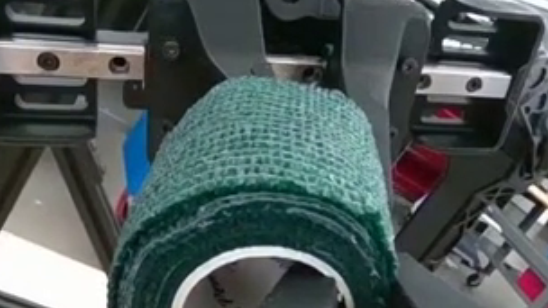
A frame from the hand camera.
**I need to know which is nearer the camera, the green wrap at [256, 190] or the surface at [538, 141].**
the green wrap at [256, 190]

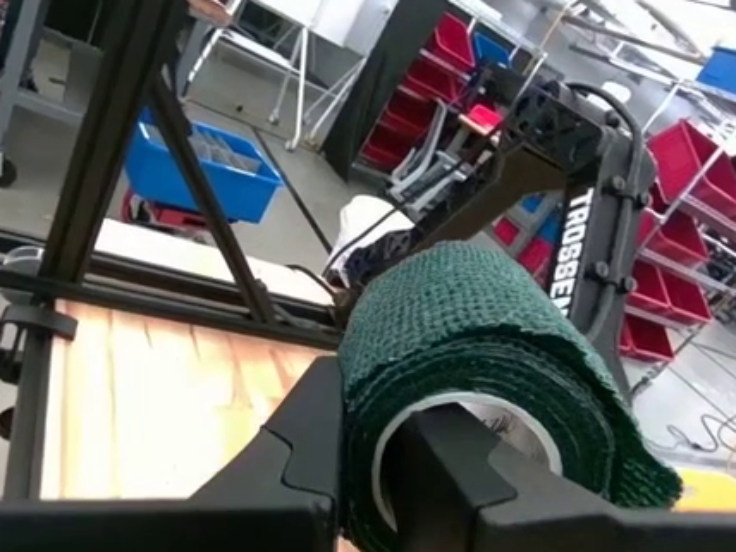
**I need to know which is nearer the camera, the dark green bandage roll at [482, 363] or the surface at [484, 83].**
the dark green bandage roll at [482, 363]

